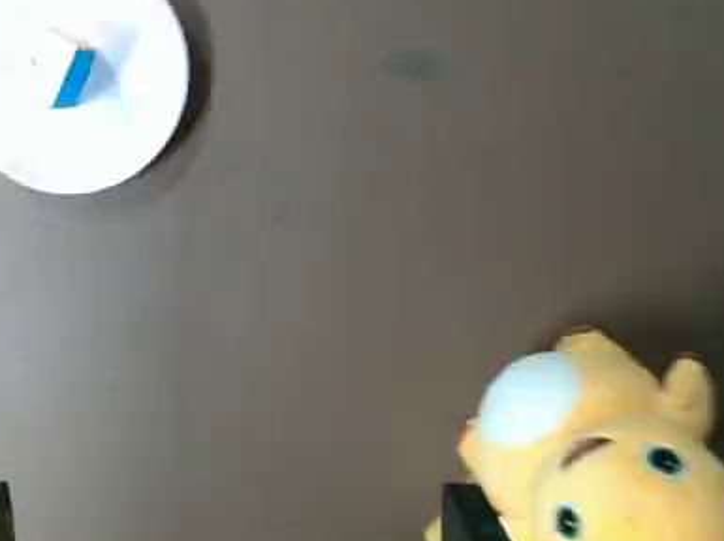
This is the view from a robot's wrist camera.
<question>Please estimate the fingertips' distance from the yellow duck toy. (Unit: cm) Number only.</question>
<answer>30.0</answer>
